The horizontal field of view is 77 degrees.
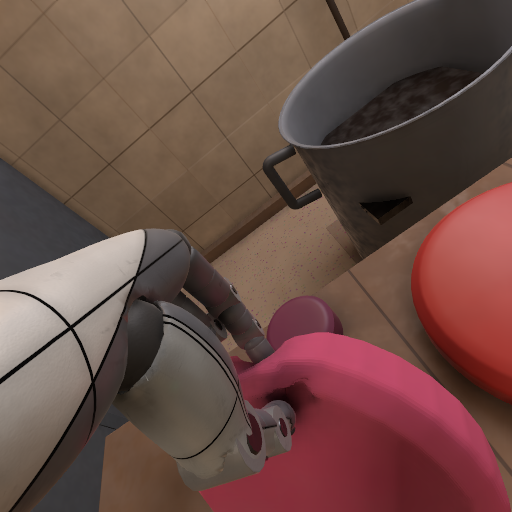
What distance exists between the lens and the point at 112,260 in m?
0.088

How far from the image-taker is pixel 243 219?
207.0 centimetres

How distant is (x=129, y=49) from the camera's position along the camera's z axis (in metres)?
1.404

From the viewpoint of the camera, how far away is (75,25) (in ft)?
4.300

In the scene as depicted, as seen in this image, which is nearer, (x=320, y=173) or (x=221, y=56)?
(x=320, y=173)

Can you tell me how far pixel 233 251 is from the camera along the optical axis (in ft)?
6.775

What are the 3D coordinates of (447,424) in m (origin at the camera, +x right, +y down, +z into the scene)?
(0.086, 0.075, 0.143)

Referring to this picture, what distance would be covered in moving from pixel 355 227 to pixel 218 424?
3.667 ft

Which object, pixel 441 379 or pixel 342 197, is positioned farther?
pixel 342 197

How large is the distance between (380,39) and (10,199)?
1.631 meters

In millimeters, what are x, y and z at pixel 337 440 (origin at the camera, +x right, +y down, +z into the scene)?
(40, 90, 157)

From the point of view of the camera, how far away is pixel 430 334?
0.330 meters

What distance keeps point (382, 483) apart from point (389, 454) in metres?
0.020

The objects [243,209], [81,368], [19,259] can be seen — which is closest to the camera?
[81,368]

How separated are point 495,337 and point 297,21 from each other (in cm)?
170.8

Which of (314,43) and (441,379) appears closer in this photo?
(441,379)

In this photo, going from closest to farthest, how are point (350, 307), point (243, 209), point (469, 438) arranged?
point (469, 438)
point (350, 307)
point (243, 209)

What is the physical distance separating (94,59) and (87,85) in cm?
11.4

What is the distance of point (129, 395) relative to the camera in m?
0.079

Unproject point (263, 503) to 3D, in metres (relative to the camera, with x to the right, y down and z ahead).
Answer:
(0.005, 0.152, 0.196)

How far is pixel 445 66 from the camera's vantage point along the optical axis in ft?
3.765

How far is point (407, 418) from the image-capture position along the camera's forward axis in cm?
14.3

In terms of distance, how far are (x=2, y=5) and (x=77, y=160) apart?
2.025ft
